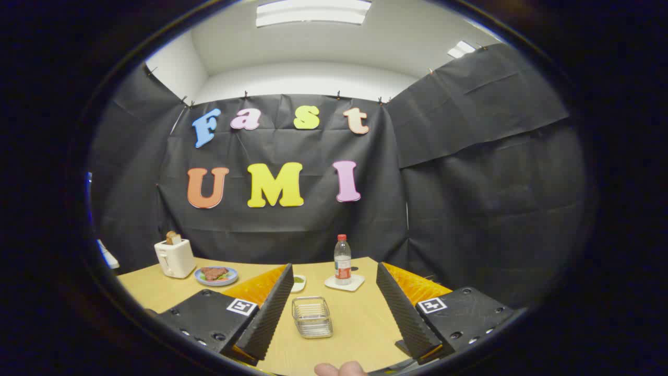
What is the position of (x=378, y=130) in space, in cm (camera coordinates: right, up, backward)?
(31.6, 55.8, -122.8)

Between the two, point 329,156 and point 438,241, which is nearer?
point 438,241

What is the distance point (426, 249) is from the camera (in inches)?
34.81

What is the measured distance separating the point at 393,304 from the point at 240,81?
7.636 feet

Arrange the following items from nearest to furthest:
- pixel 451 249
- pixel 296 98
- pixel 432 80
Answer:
pixel 451 249, pixel 432 80, pixel 296 98

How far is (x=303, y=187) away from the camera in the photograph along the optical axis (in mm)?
1024

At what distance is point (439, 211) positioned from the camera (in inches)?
33.41

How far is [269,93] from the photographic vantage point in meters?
1.14

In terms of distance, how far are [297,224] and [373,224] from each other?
48.3 cm

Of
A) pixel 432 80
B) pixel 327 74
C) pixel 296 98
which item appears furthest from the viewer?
pixel 327 74

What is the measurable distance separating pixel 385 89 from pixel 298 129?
142.1 centimetres

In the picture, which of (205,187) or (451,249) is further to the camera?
(205,187)

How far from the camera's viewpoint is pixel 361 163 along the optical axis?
44.33 inches

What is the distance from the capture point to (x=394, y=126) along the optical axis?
1241 mm

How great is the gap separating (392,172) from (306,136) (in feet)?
2.20

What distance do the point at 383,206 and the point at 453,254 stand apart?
22.91 inches

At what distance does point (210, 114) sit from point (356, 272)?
1.60 metres

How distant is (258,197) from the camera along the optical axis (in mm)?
930

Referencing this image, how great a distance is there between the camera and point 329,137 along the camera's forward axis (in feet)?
3.75

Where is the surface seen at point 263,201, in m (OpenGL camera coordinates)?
(-0.447, -0.066, -0.935)

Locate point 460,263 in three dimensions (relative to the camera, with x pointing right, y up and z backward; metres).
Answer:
(0.650, -0.441, -0.639)

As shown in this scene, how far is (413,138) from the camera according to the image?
3.426 ft

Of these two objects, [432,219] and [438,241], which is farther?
[432,219]
